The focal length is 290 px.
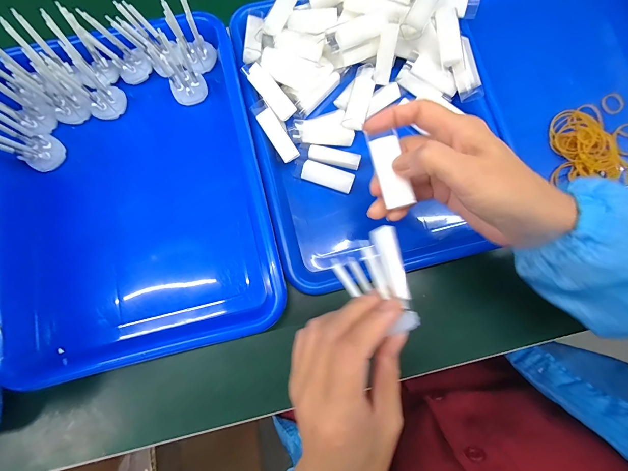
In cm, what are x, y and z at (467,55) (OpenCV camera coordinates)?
(16.0, -18.8, 30.5)

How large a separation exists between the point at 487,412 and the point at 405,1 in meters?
0.41

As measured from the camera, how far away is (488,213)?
19.5 centimetres

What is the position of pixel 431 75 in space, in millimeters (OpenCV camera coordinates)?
(129, -176, 320)

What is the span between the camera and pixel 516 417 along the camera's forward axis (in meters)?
0.23

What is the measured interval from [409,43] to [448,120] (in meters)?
0.16

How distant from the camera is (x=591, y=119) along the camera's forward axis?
0.33m

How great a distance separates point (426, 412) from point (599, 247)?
19.3 centimetres

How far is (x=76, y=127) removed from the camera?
0.31m

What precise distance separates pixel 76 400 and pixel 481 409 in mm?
378

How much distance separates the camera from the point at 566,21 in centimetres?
42.4

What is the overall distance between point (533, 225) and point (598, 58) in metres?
0.42

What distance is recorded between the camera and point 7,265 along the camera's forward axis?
0.27 meters

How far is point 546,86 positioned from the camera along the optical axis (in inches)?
19.69

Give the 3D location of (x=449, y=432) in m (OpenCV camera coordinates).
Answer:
(0.109, 0.159, 0.236)

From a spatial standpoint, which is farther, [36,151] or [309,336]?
[36,151]

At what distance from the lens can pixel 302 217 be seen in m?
0.32

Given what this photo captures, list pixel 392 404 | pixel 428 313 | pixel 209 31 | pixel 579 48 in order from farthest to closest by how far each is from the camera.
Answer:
pixel 579 48 > pixel 428 313 > pixel 209 31 > pixel 392 404

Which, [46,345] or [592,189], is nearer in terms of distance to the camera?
[592,189]

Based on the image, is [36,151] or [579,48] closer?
[36,151]

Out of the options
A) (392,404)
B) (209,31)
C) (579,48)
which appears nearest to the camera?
(392,404)

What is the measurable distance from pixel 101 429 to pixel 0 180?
25.6 centimetres

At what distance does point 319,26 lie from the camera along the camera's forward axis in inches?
12.85
